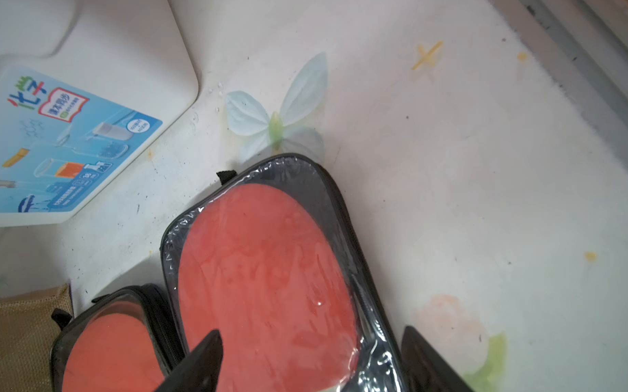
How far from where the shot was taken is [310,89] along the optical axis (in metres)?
0.195

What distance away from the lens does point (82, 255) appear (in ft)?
0.931

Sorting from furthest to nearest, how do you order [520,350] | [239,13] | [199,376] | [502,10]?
[239,13] > [502,10] > [520,350] > [199,376]

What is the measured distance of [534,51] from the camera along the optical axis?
0.478 feet

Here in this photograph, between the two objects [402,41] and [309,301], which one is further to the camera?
[402,41]

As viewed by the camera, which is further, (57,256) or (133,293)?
(57,256)

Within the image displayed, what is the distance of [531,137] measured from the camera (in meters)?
0.141

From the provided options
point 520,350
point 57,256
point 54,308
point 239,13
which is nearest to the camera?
point 520,350

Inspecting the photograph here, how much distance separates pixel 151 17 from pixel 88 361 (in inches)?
12.14

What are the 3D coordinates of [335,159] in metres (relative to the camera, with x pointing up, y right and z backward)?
(0.026, 0.017, -0.182)

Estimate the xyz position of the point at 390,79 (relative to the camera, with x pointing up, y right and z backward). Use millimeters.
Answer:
(79, 56, -173)

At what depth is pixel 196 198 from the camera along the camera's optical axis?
22.6 cm

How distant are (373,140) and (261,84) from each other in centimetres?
11.4

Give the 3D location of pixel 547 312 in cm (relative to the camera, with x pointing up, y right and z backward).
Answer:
(-6.1, 13.1, -12.9)

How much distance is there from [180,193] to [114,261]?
12.5 centimetres

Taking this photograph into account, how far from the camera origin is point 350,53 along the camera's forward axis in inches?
7.32

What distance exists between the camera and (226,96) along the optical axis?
224 millimetres

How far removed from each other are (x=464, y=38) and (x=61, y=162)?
34.1 cm

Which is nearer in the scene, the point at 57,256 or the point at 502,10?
the point at 502,10

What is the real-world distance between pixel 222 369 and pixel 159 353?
7.1 cm

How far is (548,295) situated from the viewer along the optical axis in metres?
0.130

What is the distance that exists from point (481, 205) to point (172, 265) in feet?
0.778

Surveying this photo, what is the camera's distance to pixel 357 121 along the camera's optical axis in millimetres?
178
